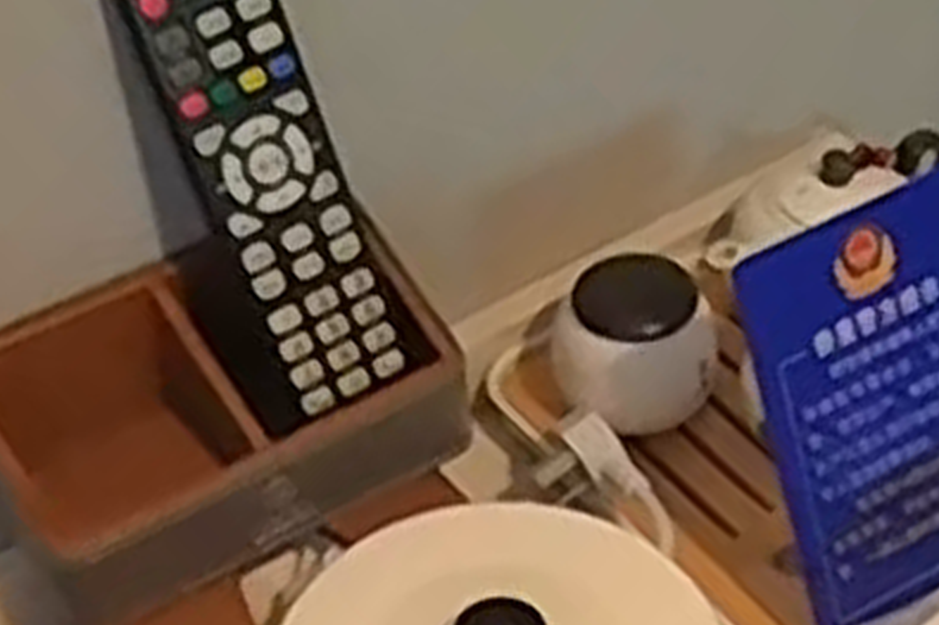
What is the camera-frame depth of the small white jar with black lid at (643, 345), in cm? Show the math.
Edge pixels: (632, 251), (632, 438)
Actual span parallel to the image plane: about 7.3 cm
Apparent span = 438 - 251 = 187 px
Focal length: about 1710 px
Distance = focal length * actual span / apparent span = 1710 * 7.3 / 187 = 66.8 cm
